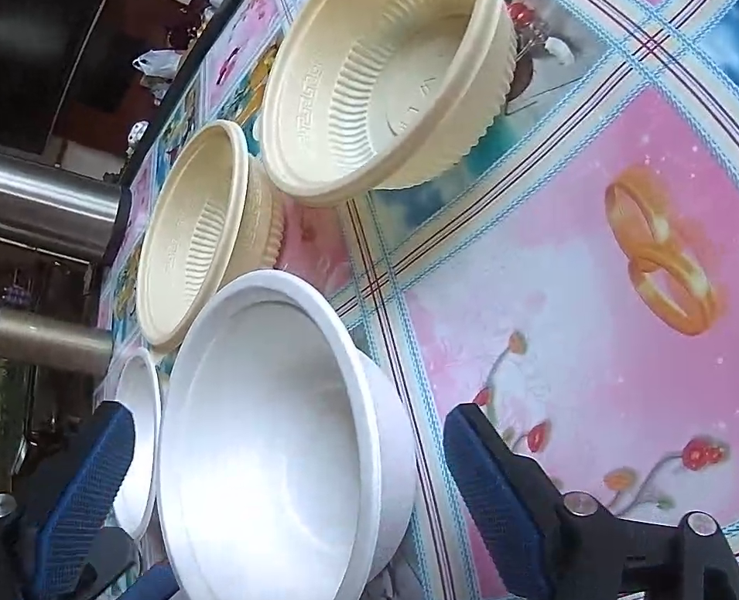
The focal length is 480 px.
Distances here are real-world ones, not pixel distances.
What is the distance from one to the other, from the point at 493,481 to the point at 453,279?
99 millimetres

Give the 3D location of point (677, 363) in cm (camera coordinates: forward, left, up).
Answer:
(11.2, -8.6, -1.8)

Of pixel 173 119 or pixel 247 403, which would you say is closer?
pixel 247 403

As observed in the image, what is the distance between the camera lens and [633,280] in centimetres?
12.6

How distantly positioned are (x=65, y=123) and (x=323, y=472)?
112.07 inches

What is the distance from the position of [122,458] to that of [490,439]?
0.082 metres

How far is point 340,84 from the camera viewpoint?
23.7 cm

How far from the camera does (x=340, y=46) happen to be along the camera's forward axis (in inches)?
9.04

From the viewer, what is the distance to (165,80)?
6.941 feet

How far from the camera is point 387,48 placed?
0.231m

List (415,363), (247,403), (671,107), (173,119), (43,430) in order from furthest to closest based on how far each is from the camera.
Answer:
(43,430) → (173,119) → (247,403) → (415,363) → (671,107)

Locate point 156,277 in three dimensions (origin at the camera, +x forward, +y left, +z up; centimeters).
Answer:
(30.9, 14.7, 1.5)

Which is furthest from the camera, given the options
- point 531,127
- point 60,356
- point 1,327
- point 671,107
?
point 60,356

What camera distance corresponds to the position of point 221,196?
12.64 inches

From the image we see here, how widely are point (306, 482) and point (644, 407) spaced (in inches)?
5.96

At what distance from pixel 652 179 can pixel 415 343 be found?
10.6 cm

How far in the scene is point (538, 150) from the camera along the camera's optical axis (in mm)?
158

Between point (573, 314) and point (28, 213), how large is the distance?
668 mm

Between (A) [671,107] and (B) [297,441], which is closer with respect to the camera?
(A) [671,107]

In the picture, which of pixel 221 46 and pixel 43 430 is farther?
pixel 43 430

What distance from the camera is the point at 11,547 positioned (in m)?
0.055

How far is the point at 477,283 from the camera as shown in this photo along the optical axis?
17.0 cm

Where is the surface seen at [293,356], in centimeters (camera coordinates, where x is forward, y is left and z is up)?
(20.6, 3.3, -2.5)
